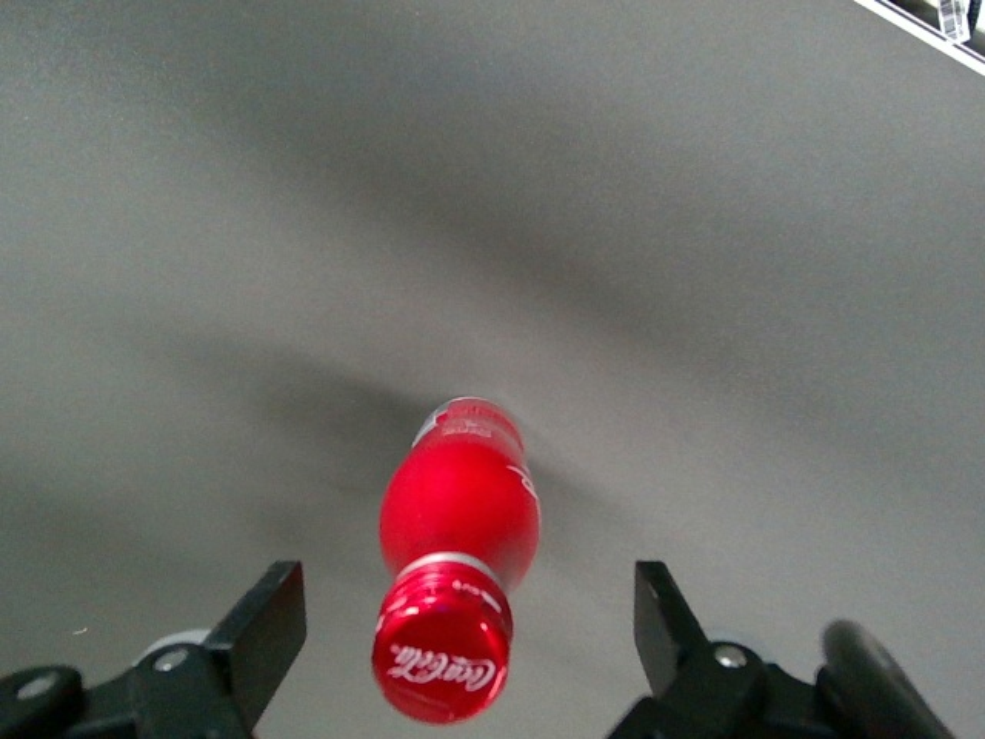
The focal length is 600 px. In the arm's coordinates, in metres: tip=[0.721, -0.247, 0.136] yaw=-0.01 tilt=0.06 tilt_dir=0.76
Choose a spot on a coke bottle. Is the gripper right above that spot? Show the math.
Coke bottle: at (456, 538)
Going straight down, the gripper lands at: (462, 574)
Offset right in the picture: about -0.001 m
Offset up in the picture: about 0.012 m
Picture right, in the arm's axes = (cos(yaw), sin(yaw)) = (cos(-0.01), sin(-0.01)) = (1.000, -0.010)
Picture up, in the arm's axes = (-sin(yaw), cos(yaw)) = (0.010, 1.000)
Move = offset right * picture right + offset up * picture up = -0.001 * (1.000, -0.010) + 0.012 * (0.010, 1.000) = (-0.001, 0.012) m
New position = tip + move = (0.721, -0.247) + (-0.001, 0.012) = (0.720, -0.235) m
Distance to move = sqrt((-0.001)^2 + 0.012^2) = 0.012 m
Lined up (within 0.02 m)? 0.012 < 0.02, so yes
